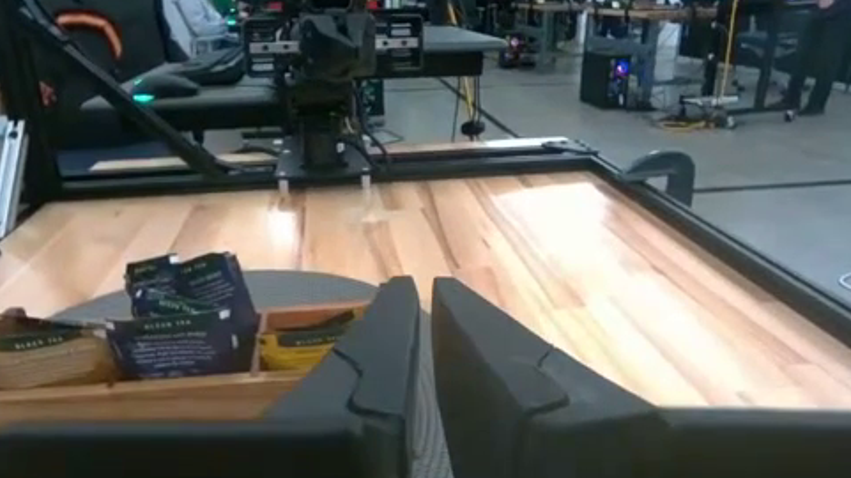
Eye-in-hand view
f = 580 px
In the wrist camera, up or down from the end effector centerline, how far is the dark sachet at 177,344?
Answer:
Jog 0.127 m down.
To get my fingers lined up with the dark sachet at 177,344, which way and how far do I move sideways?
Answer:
About 0.117 m left.
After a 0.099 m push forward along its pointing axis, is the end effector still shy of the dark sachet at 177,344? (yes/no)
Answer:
Yes
